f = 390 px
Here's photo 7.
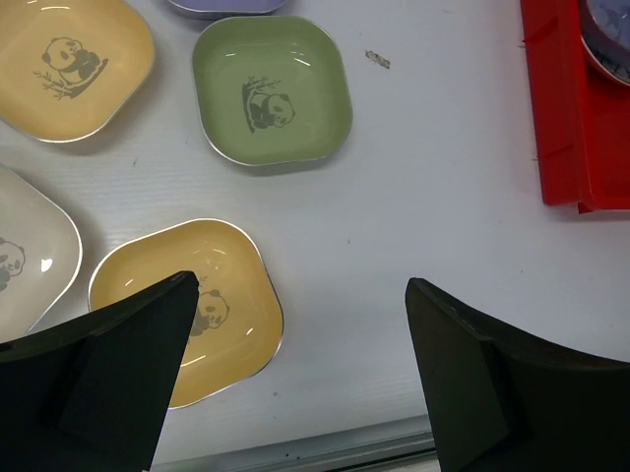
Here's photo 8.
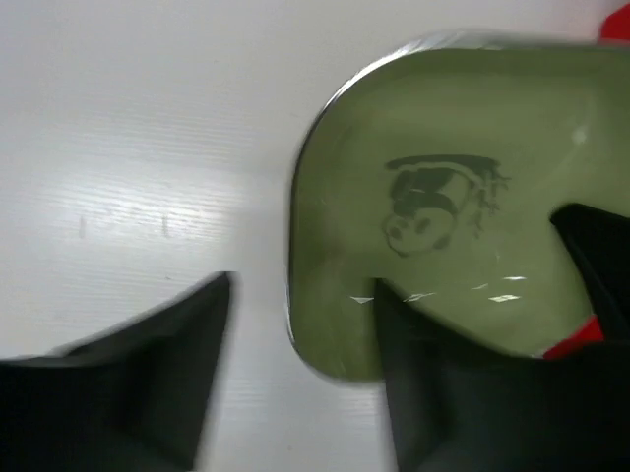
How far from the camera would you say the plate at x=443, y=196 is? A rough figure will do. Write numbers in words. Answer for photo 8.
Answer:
Seventeen centimetres.
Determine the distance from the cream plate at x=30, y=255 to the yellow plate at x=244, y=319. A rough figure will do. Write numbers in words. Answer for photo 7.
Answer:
Nineteen centimetres.
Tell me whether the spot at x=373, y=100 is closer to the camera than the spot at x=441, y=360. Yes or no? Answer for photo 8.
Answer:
No.
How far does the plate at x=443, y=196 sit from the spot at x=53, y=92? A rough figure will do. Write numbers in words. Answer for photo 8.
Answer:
Thirty-one centimetres.
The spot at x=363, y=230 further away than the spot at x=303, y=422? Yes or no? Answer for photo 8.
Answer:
No.
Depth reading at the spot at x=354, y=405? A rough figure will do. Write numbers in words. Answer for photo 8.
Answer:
Thirty-six centimetres.
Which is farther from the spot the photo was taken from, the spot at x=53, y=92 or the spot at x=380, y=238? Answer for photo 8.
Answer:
The spot at x=53, y=92.
